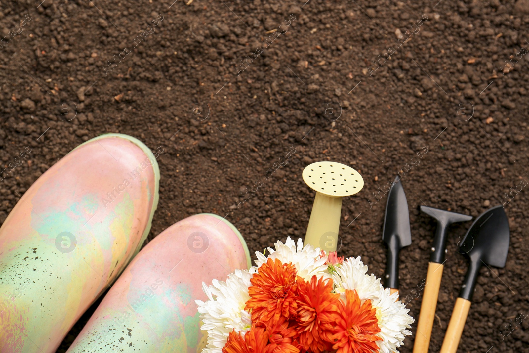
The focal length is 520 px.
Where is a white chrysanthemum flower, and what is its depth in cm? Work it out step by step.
Position in the image: (298, 258)
Edges: (256, 252), (327, 267)
Span in the image = √((327 − 256)² + (267 − 252)²) = 73 px
Actual span ≈ 5.7 cm
Distance from the camera = focal length × actual span ÷ span in the image = 520 × 5.7 ÷ 73 = 40.6 cm
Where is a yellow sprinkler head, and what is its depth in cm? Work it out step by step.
Position in the image: (329, 200)
Edges: (320, 248), (335, 162)
Span in the image = √((335 − 320)² + (248 − 162)²) = 87 px
Actual span ≈ 8.9 cm
Distance from the camera = focal length × actual span ÷ span in the image = 520 × 8.9 ÷ 87 = 53.2 cm
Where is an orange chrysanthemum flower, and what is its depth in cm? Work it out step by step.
Position in the image: (272, 292)
Edges: (264, 323), (281, 262)
Span in the image = √((281 − 264)² + (323 − 262)²) = 63 px
Actual span ≈ 4.6 cm
Distance from the camera = focal length × actual span ÷ span in the image = 520 × 4.6 ÷ 63 = 38.0 cm
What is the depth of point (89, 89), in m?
0.64
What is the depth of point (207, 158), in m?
0.64
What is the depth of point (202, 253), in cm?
56.7
